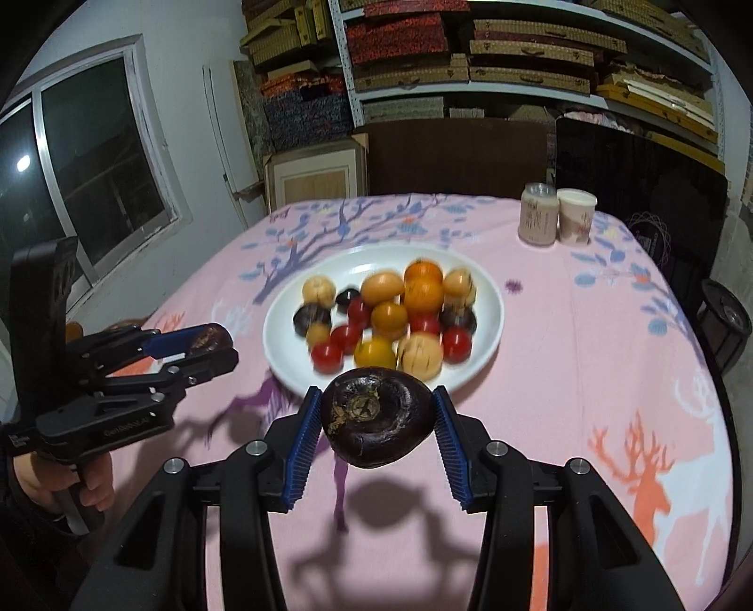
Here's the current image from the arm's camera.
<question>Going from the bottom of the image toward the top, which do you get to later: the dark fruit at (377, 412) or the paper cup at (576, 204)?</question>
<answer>the paper cup</answer>
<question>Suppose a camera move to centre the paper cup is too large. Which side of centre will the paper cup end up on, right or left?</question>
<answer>left</answer>
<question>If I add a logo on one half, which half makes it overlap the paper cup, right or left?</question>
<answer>right</answer>
